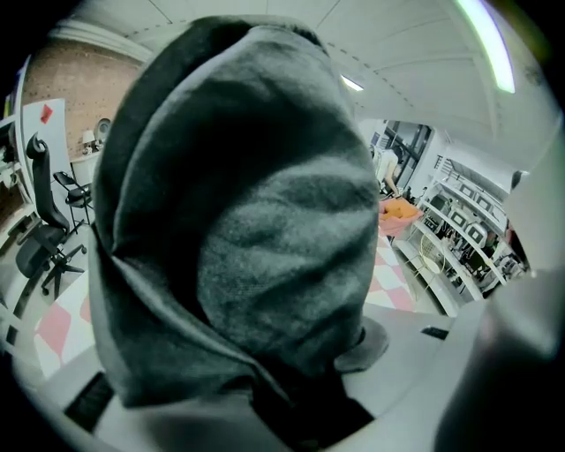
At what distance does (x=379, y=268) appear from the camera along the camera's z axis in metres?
0.289

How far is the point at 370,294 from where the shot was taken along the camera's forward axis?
0.221m

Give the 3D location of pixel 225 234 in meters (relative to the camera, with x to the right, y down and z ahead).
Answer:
(-0.026, 0.003, 0.061)

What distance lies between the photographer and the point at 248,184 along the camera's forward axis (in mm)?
62

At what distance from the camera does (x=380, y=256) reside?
0.334 meters

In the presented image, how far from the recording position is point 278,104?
0.055 metres

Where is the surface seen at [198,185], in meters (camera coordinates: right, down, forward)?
(-0.041, -0.021, 0.059)

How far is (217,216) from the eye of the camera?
0.061 metres

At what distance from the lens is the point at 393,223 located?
1.593 m

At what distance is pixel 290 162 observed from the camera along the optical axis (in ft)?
0.207

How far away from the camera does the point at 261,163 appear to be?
6.1 centimetres
